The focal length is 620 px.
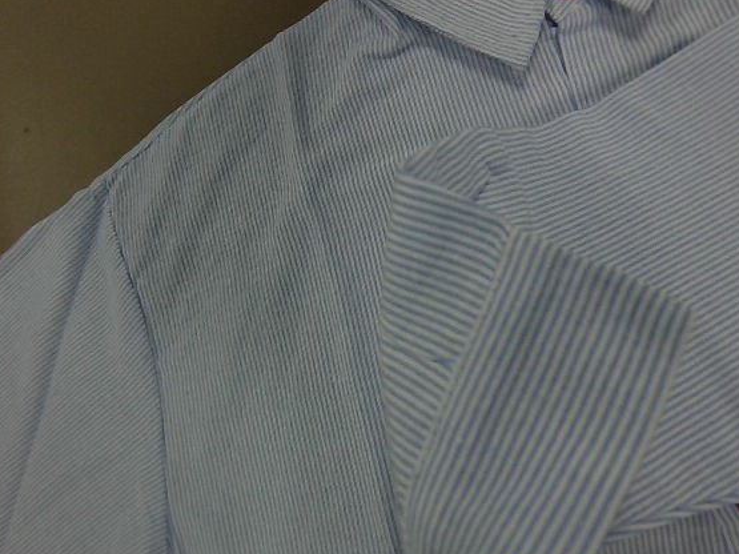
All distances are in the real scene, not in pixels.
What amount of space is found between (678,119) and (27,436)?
374mm

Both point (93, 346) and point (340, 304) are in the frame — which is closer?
point (340, 304)

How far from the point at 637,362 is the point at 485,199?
12.1 cm

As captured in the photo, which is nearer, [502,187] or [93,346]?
[502,187]

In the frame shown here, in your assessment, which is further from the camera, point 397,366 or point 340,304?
point 340,304

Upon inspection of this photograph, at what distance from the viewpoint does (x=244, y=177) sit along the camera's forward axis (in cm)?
33.3

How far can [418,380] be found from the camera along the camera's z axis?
0.633 feet

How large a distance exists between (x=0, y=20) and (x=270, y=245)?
0.25 m

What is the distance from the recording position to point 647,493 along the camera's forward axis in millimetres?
234

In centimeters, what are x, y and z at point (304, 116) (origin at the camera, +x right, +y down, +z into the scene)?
(-3.4, -8.5, 32.3)

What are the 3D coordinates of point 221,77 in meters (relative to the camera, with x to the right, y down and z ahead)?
(-0.082, -0.111, 0.342)

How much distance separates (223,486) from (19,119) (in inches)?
10.22

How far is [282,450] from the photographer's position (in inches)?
11.92

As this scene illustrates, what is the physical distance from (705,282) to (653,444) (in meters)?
0.07

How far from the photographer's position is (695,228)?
25.9 centimetres

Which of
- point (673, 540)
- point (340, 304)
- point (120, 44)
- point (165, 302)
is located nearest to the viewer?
point (673, 540)

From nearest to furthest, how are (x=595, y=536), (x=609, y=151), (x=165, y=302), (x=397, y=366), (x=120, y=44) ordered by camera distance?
(x=595, y=536) < (x=397, y=366) < (x=609, y=151) < (x=165, y=302) < (x=120, y=44)

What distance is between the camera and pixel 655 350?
0.18 meters

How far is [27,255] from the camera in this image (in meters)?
0.37

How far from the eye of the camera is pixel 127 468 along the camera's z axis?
0.33m

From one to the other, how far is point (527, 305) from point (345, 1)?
21.6cm

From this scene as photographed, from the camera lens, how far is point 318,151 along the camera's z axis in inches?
12.45

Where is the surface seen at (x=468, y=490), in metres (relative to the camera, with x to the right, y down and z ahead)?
(0.027, 0.058, 0.168)
